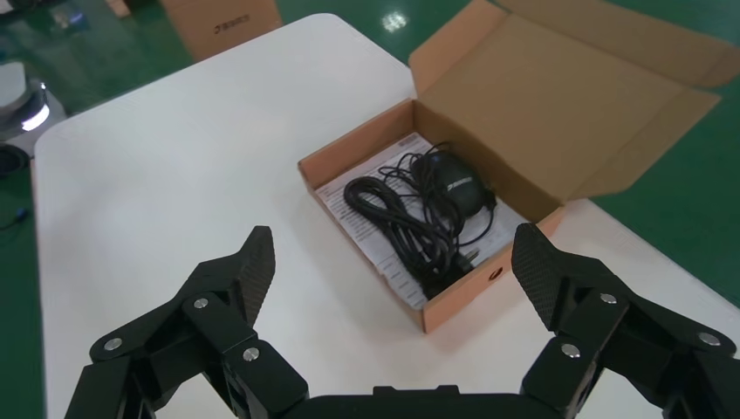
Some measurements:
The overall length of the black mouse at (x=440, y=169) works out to ninety millimetres.
